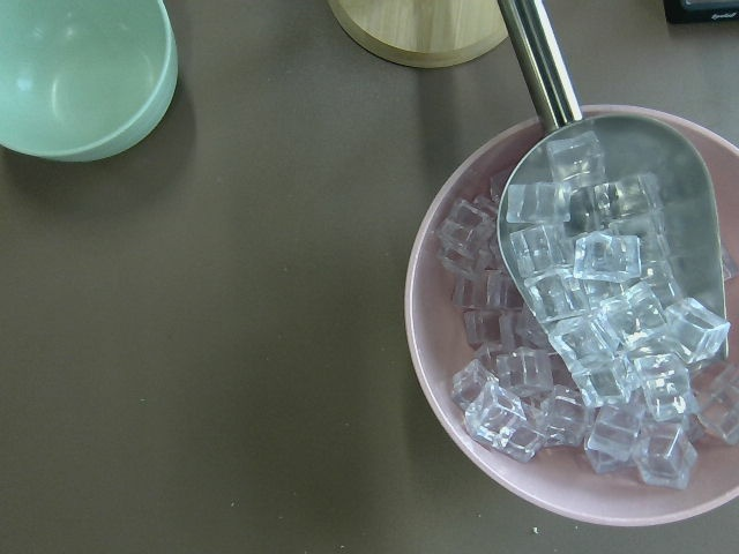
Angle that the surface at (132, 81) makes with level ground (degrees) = 7
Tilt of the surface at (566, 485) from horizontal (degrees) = 79
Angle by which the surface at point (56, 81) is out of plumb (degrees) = 73
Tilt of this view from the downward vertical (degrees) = 8
